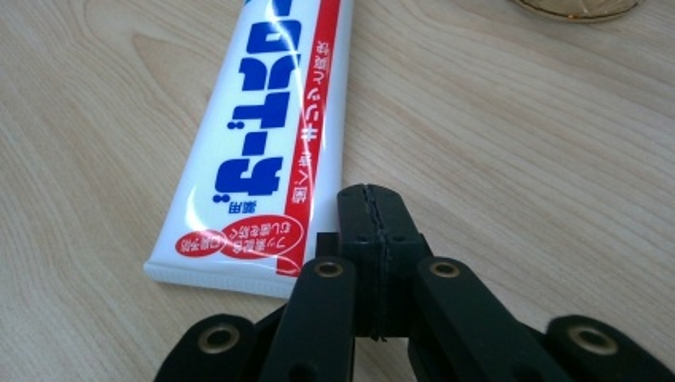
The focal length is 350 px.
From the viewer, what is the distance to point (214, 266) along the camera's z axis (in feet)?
0.342

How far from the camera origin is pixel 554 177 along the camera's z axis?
0.120 meters

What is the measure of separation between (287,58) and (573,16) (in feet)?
0.411

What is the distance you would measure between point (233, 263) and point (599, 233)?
117 millimetres

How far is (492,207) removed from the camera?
0.384 ft

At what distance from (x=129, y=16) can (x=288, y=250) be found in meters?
0.151

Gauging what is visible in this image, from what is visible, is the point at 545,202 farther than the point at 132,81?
No

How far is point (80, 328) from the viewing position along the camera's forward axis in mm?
109

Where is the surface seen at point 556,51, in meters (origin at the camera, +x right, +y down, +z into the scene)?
(0.091, -0.058, 0.143)

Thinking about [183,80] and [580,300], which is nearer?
[580,300]

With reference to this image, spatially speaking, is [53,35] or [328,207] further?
[53,35]

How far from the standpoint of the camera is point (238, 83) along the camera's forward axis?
0.112 m

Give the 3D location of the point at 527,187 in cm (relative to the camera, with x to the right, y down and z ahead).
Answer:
(6.6, -0.1, 11.9)

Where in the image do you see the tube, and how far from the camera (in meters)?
[263,150], 0.107 meters

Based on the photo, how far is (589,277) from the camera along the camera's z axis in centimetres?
10.6

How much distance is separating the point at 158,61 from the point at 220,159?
80 mm

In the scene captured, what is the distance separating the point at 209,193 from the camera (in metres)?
0.108

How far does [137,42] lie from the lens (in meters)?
0.161
